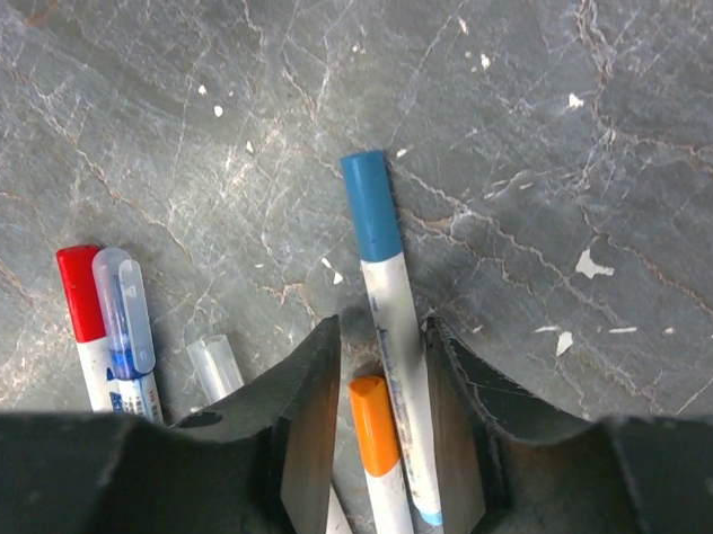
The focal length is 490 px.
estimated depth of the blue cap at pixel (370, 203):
5 inches.
